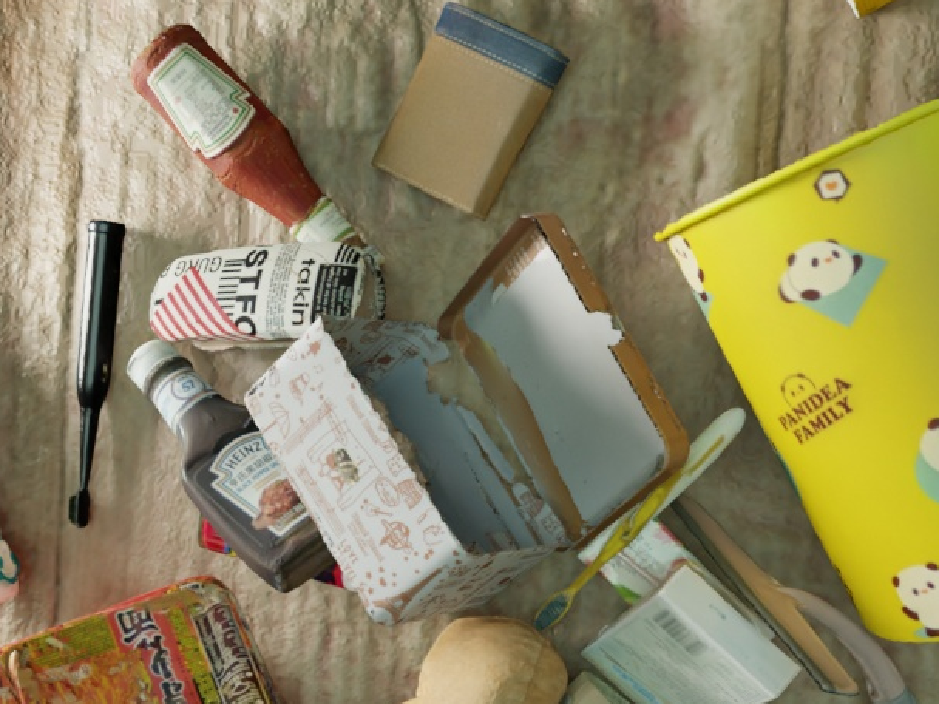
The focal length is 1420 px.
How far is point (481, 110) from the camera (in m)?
0.890
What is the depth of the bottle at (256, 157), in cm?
92.9
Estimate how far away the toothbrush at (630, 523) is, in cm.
84.7
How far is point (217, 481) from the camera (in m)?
0.893
